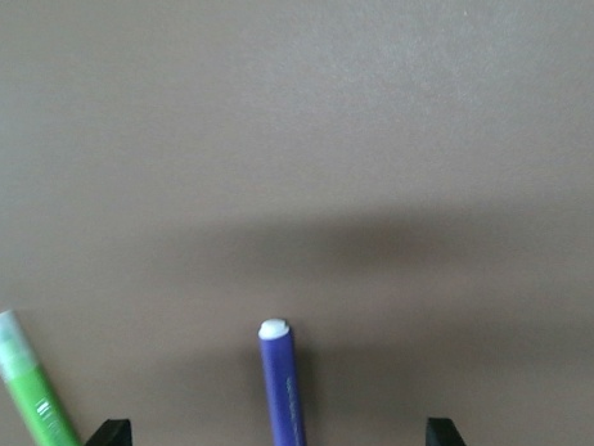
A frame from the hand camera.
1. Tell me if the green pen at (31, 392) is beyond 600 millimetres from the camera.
no
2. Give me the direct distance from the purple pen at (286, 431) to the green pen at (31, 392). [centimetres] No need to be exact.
14 centimetres
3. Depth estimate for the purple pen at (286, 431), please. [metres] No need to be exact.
0.25 metres
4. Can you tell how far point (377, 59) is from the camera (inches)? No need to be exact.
9 inches
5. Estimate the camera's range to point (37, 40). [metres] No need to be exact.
0.24 metres
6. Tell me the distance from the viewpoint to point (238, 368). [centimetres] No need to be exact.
26 centimetres
